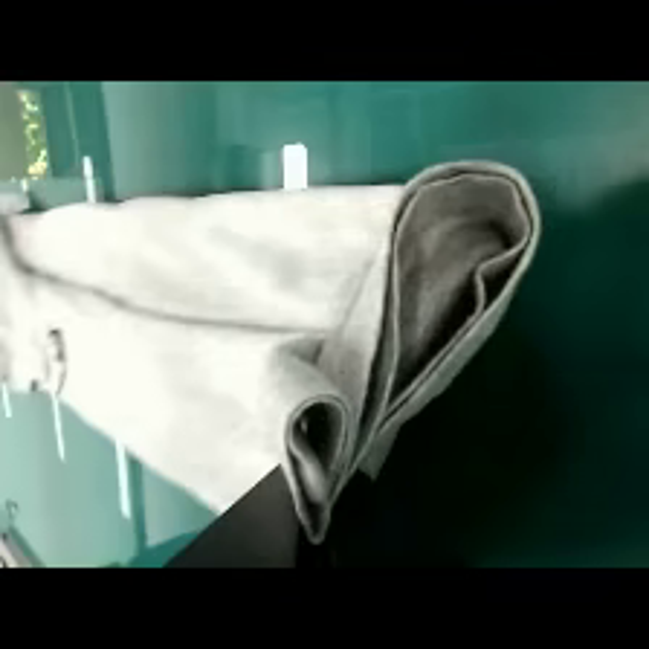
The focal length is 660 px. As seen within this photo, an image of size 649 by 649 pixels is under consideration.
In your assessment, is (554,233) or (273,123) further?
(273,123)

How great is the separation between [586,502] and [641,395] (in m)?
0.036

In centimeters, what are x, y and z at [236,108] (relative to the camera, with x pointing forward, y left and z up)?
(26.3, 1.8, 10.0)

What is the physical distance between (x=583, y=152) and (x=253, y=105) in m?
0.131

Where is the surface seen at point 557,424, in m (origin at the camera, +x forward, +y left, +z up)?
(0.189, -0.078, -0.018)

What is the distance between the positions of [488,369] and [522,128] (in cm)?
6.8

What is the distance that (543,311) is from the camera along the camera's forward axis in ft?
0.604

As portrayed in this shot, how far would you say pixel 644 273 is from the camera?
0.536 feet

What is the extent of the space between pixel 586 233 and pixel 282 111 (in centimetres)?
12.2

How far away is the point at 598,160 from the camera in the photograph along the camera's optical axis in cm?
16.5

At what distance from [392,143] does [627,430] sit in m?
0.109

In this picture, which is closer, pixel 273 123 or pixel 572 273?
pixel 572 273

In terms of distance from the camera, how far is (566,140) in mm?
170

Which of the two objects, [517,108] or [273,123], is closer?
[517,108]

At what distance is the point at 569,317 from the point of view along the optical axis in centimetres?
17.9

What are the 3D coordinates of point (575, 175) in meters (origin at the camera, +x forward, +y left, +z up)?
(0.170, -0.075, 0.047)

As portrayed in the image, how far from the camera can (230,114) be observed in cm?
26.6

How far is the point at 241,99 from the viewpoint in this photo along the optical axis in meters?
0.259

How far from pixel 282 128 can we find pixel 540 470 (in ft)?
0.488

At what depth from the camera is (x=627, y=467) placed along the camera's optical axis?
177 mm

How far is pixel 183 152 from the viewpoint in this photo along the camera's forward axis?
0.964 feet
